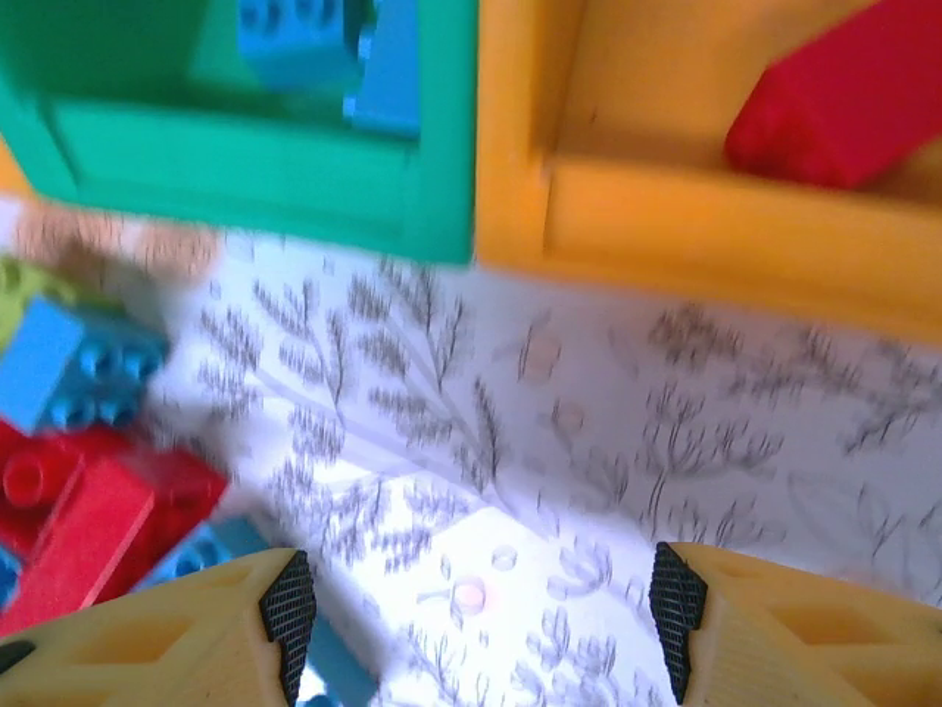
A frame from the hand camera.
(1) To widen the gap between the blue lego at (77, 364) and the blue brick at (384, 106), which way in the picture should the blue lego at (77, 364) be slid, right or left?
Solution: left
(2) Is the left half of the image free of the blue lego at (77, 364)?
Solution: no
